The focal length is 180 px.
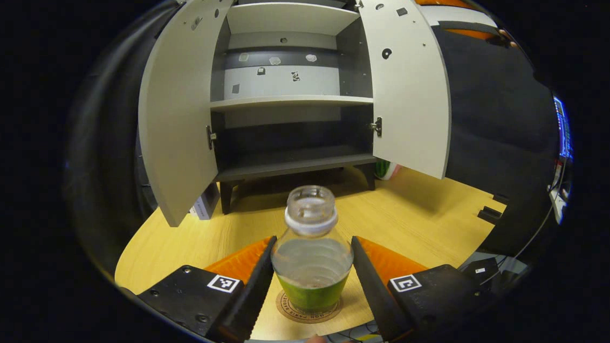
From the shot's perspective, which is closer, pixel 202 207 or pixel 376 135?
pixel 202 207

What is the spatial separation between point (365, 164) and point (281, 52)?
1.946ft

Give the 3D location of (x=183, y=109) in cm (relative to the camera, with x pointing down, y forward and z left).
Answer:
(-10.5, 20.2, 19.1)

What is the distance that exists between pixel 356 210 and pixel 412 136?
24.8 centimetres

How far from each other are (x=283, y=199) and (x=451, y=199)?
532 millimetres

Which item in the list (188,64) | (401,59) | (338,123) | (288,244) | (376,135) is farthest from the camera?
(338,123)

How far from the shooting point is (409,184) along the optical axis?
528 millimetres

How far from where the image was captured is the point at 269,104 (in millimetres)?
434

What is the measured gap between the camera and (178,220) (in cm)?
17.1

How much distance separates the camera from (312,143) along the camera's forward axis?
0.681 metres

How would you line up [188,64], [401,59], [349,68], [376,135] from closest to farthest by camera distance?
[188,64] → [401,59] → [376,135] → [349,68]

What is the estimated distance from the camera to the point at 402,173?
0.620 metres

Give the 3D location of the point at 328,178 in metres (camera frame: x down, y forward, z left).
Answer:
(0.030, 0.616, -0.085)

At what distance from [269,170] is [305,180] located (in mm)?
202

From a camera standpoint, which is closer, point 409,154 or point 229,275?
point 229,275

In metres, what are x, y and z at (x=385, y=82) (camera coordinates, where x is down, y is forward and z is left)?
(-0.271, 0.370, -0.214)

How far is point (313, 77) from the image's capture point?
60.7cm

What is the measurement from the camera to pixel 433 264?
0.206 metres

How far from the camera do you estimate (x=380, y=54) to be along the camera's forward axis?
34.5 centimetres

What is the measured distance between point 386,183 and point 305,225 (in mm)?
534

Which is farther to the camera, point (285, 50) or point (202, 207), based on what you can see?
point (285, 50)

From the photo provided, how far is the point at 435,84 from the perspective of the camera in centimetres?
22.6

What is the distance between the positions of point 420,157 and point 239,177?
0.427 m
